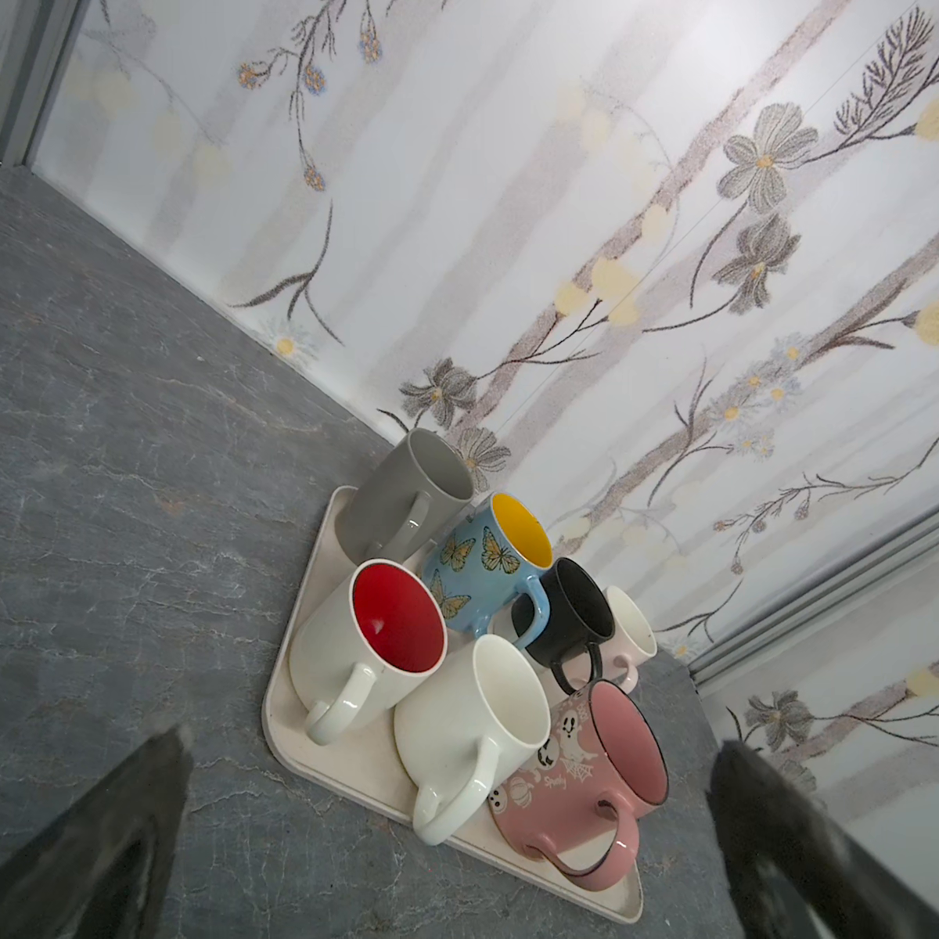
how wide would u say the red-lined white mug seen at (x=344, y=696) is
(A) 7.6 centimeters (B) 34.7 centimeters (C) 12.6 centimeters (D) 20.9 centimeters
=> A
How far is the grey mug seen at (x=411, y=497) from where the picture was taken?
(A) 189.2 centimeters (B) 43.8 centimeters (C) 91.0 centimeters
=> B
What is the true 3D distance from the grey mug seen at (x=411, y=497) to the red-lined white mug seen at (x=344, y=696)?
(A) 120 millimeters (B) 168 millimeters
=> B
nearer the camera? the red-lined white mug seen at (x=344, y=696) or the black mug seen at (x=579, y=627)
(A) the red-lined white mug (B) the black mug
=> A
